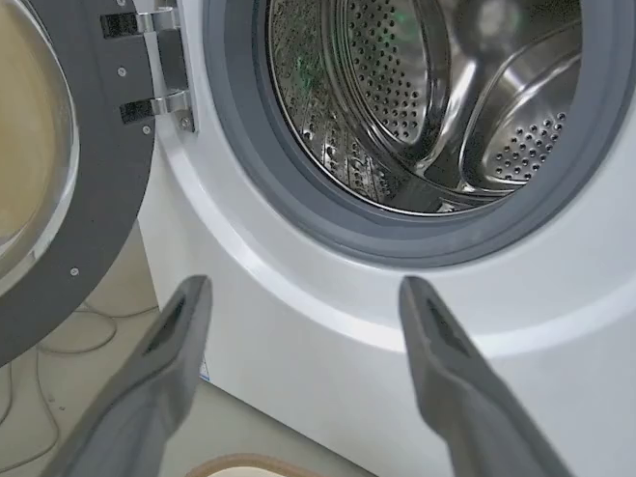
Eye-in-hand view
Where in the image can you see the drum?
column 434, row 65
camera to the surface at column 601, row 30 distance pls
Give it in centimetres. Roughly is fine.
28
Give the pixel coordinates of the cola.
No cola in this image
